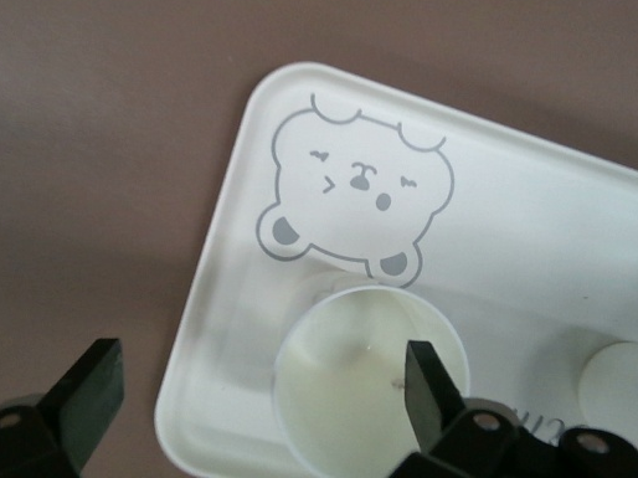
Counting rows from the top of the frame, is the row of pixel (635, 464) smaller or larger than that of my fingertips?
larger

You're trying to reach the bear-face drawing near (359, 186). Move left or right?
right

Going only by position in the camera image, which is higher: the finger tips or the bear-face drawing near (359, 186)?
the bear-face drawing near (359, 186)

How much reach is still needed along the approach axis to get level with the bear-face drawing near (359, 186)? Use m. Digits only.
0.100

